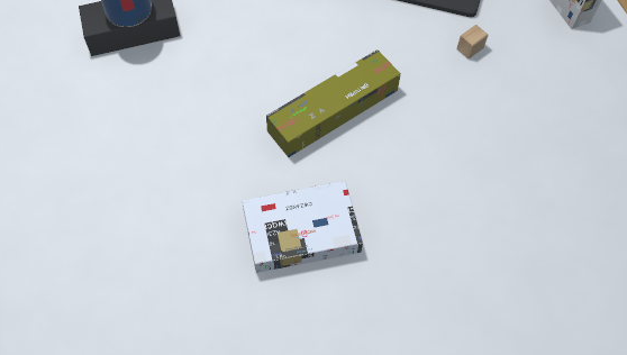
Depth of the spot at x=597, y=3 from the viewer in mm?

approximately 1067 mm

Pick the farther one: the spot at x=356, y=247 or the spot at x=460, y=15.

the spot at x=460, y=15

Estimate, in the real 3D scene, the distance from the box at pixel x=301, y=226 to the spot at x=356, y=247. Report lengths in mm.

approximately 71 mm

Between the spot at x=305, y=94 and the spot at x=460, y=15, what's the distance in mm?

approximately 279 mm

